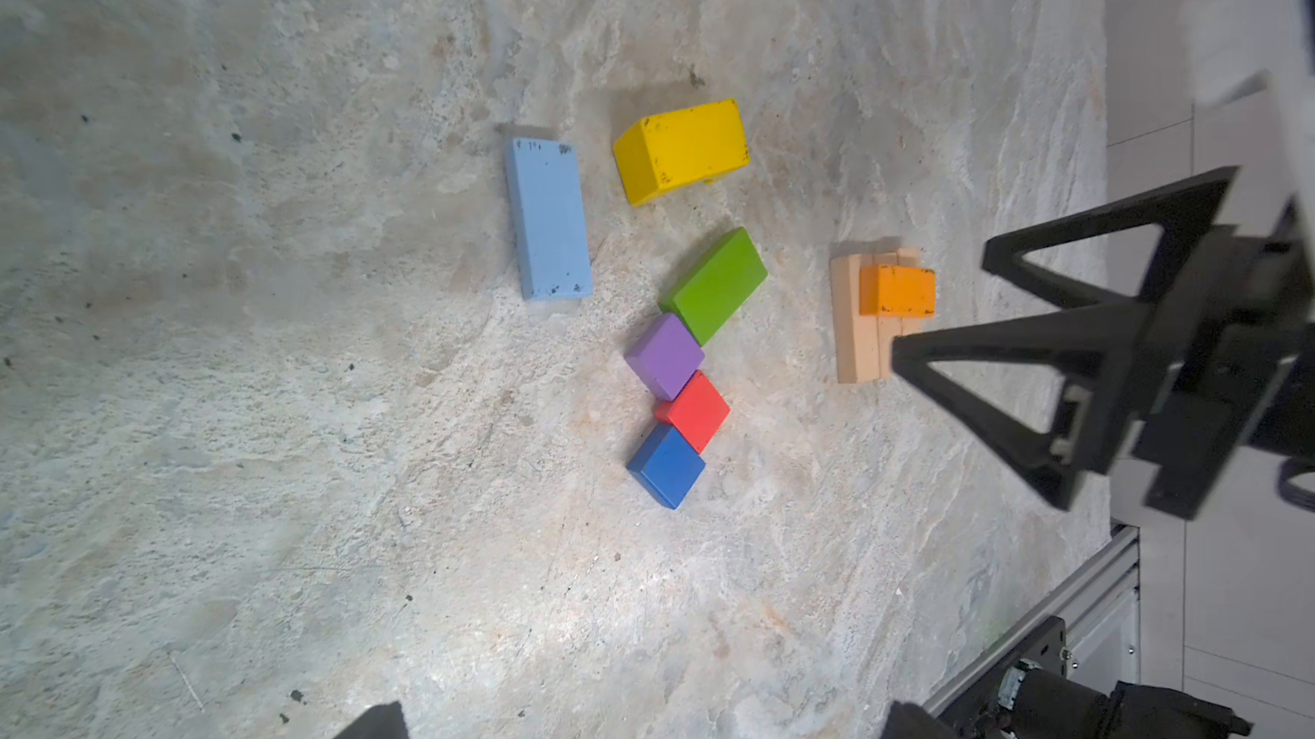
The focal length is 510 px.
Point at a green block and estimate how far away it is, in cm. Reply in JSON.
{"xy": [728, 273], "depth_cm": 26.9}
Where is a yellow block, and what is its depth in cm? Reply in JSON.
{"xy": [682, 147], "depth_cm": 23.4}
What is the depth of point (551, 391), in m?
0.240
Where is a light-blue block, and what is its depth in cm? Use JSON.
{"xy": [545, 194], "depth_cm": 21.8}
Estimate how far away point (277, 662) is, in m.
0.194
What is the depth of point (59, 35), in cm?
15.5
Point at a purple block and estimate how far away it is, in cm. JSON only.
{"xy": [667, 356], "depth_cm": 25.3}
